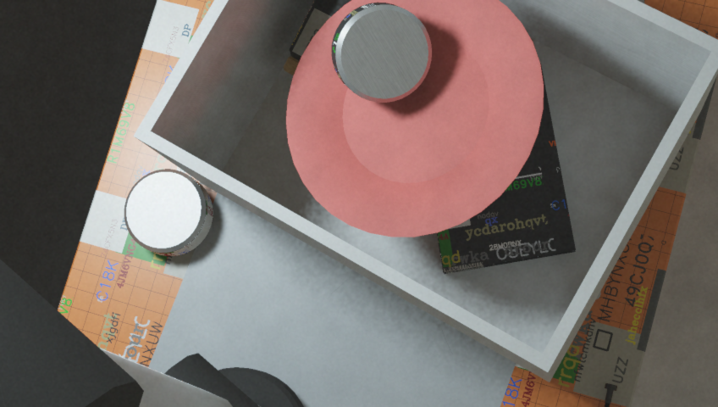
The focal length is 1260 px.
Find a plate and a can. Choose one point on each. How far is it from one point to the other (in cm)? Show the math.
Plate: pixel (424, 132), depth ~ 112.0 cm
Can: pixel (381, 52), depth ~ 109.2 cm
Difference in the image plane ~ 7.8 cm
Depth difference = 112.0 - 109.2 = 2.8 cm
Total distance = sqrt(difference in the image plane**2 + depth difference**2) = sqrt(7.8**2 + 2.8**2) = 8.3 cm
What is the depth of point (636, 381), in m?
1.195
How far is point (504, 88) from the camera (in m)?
1.097
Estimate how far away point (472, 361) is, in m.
1.221
